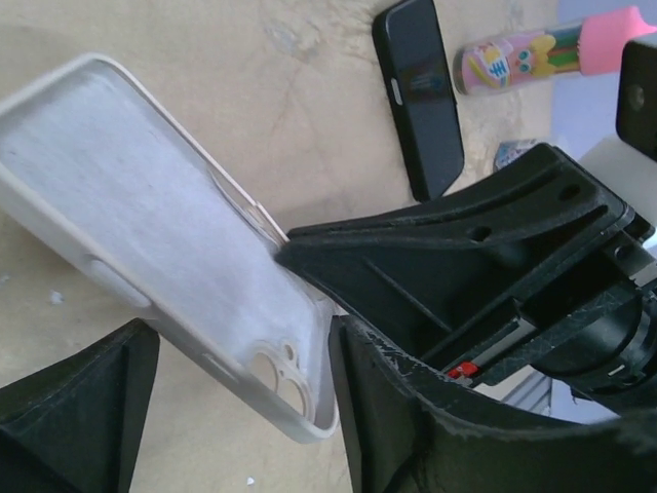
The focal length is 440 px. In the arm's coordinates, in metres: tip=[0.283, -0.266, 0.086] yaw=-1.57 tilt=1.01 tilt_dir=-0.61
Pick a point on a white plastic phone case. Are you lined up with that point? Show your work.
White plastic phone case: pixel (84, 159)
Where the gripper would land if lowered vertically: (231, 321)
Gap right in the picture ~ -0.044 m
Gap up in the picture ~ 0.053 m
Picture right, in the arm's axes = (cos(yaw), sin(yaw)) = (cos(-1.57), sin(-1.57)) = (0.001, -1.000)
Picture up, in the arm's axes = (-sin(yaw), cos(yaw)) = (1.000, 0.001)
Move = gap right * picture right + gap up * picture up = -0.044 * (0.001, -1.000) + 0.053 * (1.000, 0.001) = (0.053, 0.044) m
New position = tip + move = (0.283, -0.266) + (0.053, 0.044) = (0.336, -0.222) m
Length of the move = sqrt(0.053**2 + 0.044**2) = 0.069 m
Lined up (within 0.02 m)? 0.069 >= 0.02, so no
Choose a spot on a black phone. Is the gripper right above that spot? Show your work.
Black phone: pixel (408, 40)
Where the gripper would land if lowered vertically: (231, 321)
Gap right in the picture ~ 0.197 m
Gap up in the picture ~ 0.164 m
Picture right, in the arm's axes = (cos(yaw), sin(yaw)) = (cos(-1.57), sin(-1.57)) = (0.001, -1.000)
Picture up, in the arm's axes = (-sin(yaw), cos(yaw)) = (1.000, 0.001)
Move = gap right * picture right + gap up * picture up = 0.197 * (0.001, -1.000) + 0.164 * (1.000, 0.001) = (0.164, -0.197) m
New position = tip + move = (0.283, -0.266) + (0.164, -0.197) = (0.447, -0.463) m
Length of the move = sqrt(0.164**2 + (-0.197)**2) = 0.256 m
Lined up (within 0.02 m)? 0.256 >= 0.02, so no
